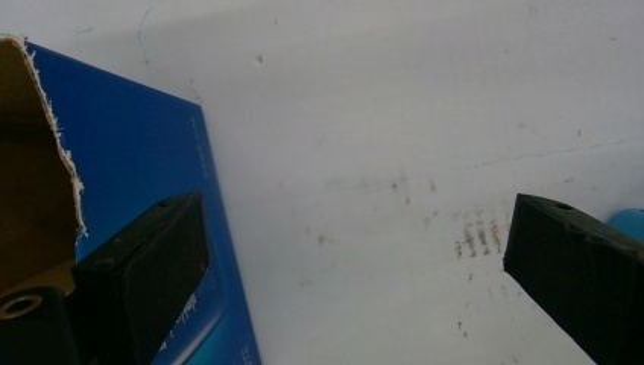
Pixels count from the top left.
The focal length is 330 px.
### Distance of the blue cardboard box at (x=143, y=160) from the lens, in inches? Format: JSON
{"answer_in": 6.6}

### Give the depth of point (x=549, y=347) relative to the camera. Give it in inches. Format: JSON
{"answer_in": 11.4}

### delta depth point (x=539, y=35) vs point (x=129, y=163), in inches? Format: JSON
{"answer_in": 4.1}

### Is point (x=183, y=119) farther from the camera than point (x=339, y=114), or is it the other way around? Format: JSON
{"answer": "point (x=339, y=114)"}

